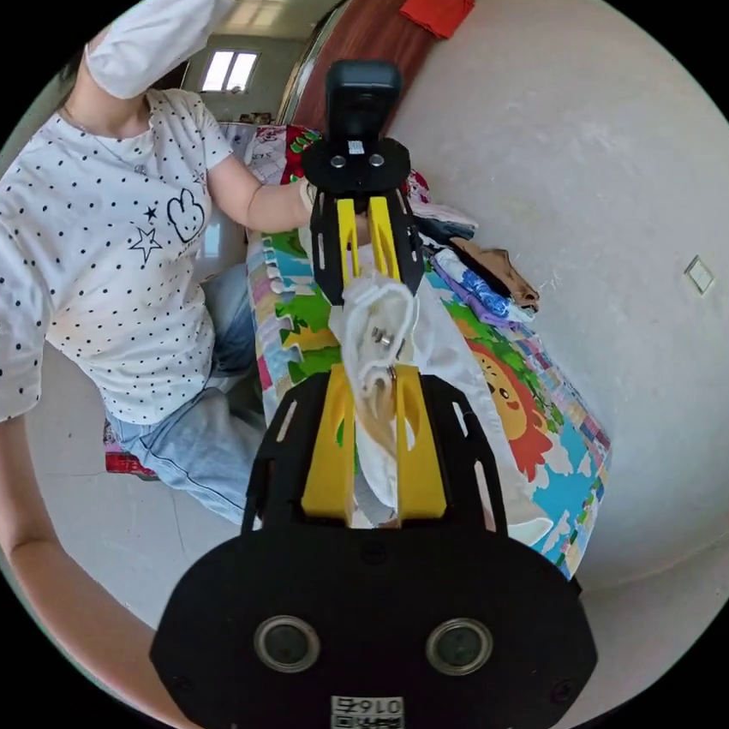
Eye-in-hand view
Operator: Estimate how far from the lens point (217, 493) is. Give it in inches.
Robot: 17 in
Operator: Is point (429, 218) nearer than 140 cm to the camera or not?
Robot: yes
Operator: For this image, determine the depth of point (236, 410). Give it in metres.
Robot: 0.60 m
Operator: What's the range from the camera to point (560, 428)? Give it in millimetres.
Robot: 701 mm
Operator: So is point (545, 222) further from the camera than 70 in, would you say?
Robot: no
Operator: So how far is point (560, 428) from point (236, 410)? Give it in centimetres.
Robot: 109 cm
